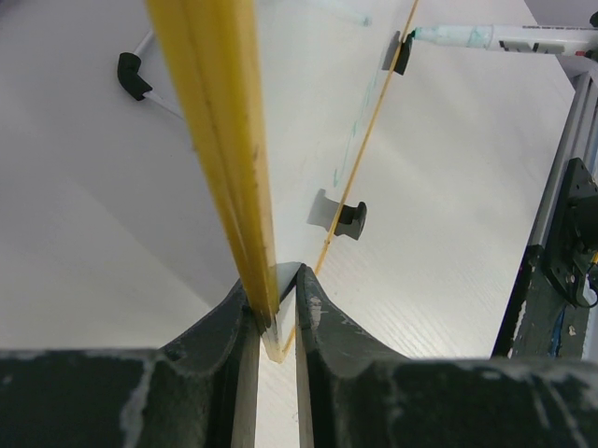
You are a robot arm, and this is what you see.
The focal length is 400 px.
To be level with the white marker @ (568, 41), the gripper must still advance 2.9 inches.
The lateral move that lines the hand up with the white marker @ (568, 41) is 4.5 inches right.
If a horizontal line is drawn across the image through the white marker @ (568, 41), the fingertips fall below it.
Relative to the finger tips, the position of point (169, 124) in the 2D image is higher.
